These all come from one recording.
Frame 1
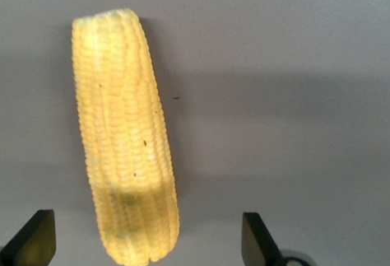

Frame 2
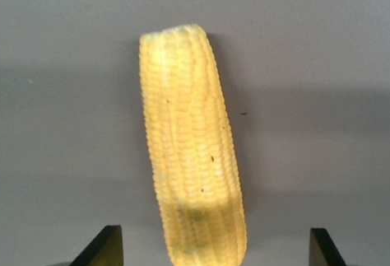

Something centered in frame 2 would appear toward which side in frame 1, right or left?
left
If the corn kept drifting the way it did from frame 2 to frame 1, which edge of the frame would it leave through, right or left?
left
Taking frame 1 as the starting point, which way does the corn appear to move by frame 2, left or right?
right
